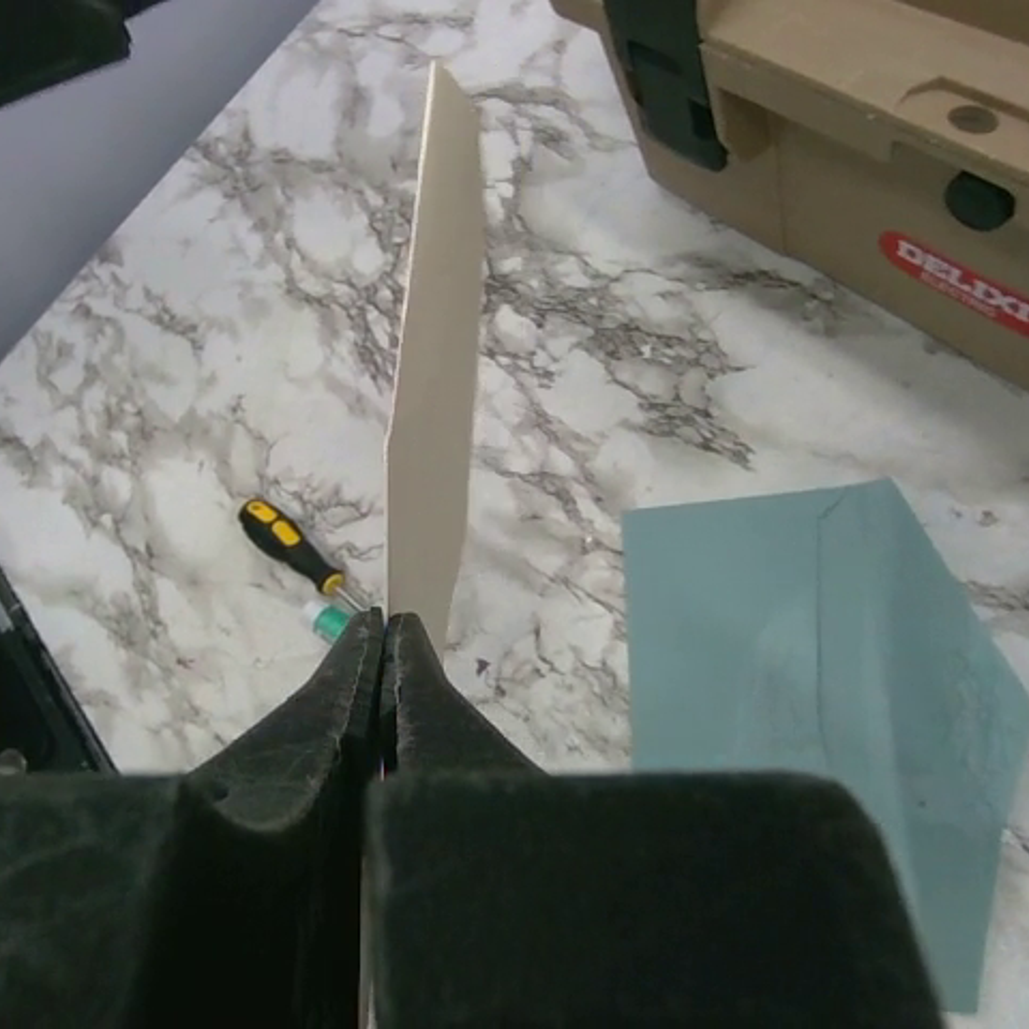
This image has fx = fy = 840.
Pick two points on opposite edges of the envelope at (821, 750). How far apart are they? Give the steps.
Physical span ~ 15.5 cm
Endpoints: (635, 759), (1027, 741)
Span in pixels = sqrt((1027 - 635)**2 + (759 - 741)**2) = 392 px
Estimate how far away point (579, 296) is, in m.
0.500
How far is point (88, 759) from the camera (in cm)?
53.2
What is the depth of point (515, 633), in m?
0.445
